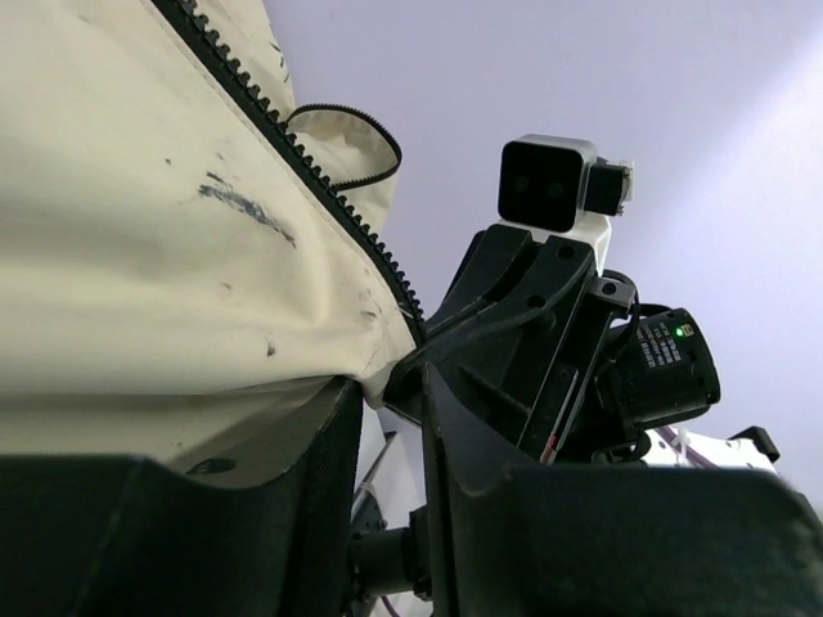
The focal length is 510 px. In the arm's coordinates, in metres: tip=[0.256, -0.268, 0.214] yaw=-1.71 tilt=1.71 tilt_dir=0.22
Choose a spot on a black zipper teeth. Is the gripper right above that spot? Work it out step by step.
Black zipper teeth: at (189, 25)
Where the gripper would land: (389, 371)
Gap right in the image: about -0.100 m
Gap up in the image: about 0.004 m
Image right, in the arm's axes = (cos(yaw), sin(yaw)) = (cos(-1.71), sin(-1.71)) = (-0.139, -0.990)
Image up, in the arm's axes = (-sin(yaw), cos(yaw)) = (0.990, -0.139)
Move = gap right * image right + gap up * image up = -0.100 * (-0.139, -0.990) + 0.004 * (0.990, -0.139) = (0.018, 0.098) m
Goal = tip + move = (0.256, -0.268) + (0.018, 0.098) = (0.274, -0.170) m
Distance to move = sqrt(0.018^2 + 0.098^2) = 0.100 m
Lined up (within 0.02 m)? 0.100 >= 0.02, so no
